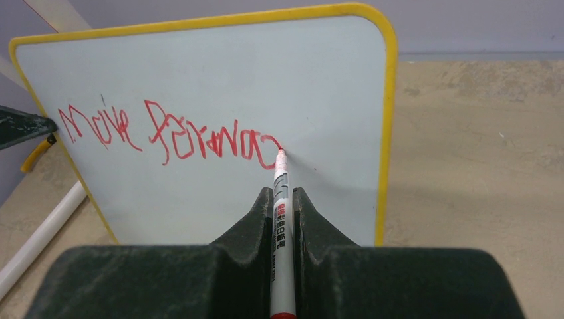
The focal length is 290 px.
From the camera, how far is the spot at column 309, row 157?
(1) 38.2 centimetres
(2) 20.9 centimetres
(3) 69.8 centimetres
2
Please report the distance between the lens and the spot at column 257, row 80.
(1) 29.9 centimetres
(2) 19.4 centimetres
2
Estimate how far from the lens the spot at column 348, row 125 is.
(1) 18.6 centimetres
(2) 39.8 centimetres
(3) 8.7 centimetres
1
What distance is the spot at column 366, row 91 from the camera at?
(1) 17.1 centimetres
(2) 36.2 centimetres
1
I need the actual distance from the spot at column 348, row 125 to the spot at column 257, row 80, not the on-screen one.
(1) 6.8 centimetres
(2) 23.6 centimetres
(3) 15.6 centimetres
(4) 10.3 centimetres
1
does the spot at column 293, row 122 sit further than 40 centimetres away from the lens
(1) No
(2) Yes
1
